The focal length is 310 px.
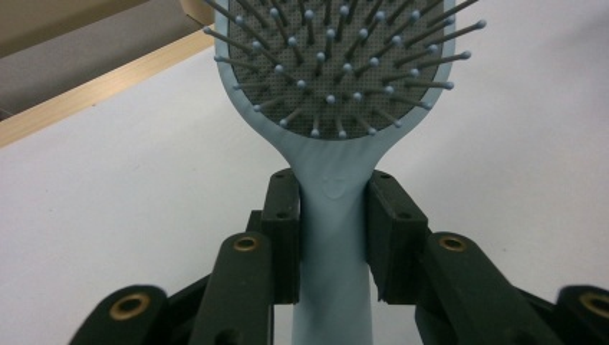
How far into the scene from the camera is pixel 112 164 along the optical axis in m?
0.266

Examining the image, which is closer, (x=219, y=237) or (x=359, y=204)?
(x=359, y=204)

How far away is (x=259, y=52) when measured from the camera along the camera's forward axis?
0.081 m

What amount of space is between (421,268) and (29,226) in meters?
0.284

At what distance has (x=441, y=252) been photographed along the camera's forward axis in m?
0.067

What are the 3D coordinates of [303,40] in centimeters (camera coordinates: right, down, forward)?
(0.0, -3.4, 8.1)

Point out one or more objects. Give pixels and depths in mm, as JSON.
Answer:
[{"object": "hairbrush", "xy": [333, 216], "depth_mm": 90}]

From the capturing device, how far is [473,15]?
0.357 meters

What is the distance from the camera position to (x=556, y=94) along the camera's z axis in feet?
0.868

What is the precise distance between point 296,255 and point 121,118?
299 mm

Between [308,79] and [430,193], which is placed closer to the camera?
[308,79]

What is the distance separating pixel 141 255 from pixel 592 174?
1.028ft

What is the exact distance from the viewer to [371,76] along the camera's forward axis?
0.083 metres

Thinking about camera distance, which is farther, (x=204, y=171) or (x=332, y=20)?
(x=204, y=171)

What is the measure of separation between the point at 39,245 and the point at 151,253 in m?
0.088

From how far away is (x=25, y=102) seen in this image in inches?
60.62

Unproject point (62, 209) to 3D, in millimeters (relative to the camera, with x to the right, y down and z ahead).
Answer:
(-188, 28, 240)

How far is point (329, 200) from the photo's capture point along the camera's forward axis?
9.0 cm
